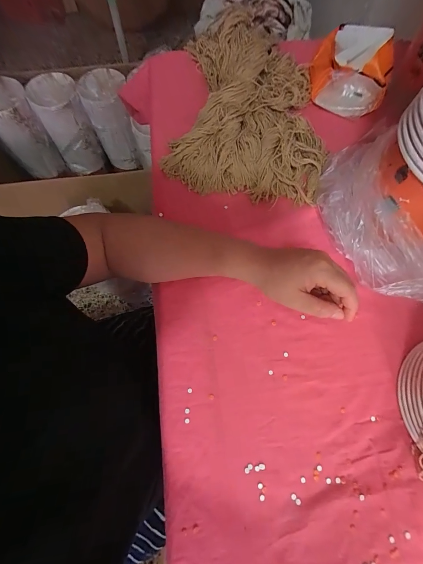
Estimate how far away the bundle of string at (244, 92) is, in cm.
43.0
